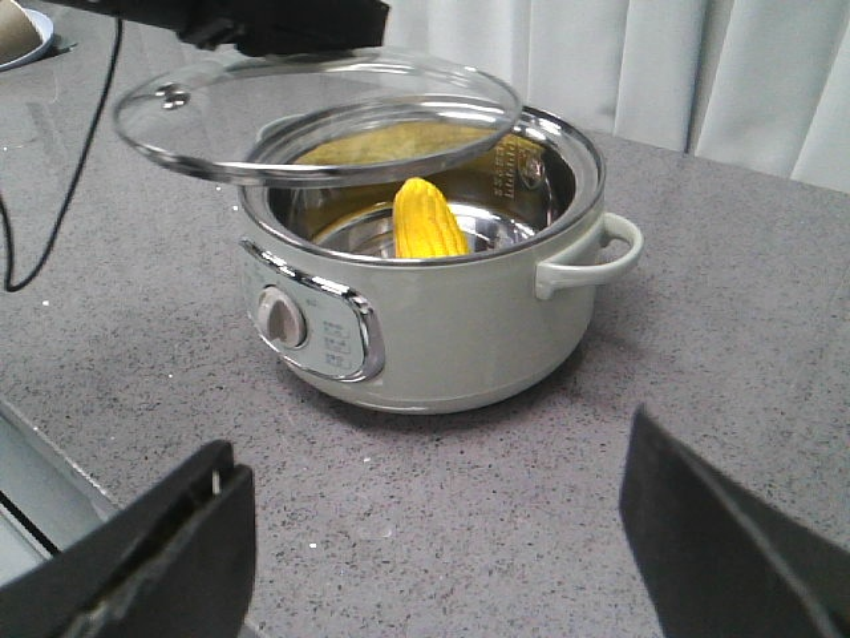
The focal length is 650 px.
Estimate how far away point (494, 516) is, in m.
0.38
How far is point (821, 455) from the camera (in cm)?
40.2
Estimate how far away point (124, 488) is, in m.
0.40
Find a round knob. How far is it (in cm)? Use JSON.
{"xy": [282, 324], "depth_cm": 39.4}
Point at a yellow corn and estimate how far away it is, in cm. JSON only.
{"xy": [426, 231], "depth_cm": 44.2}
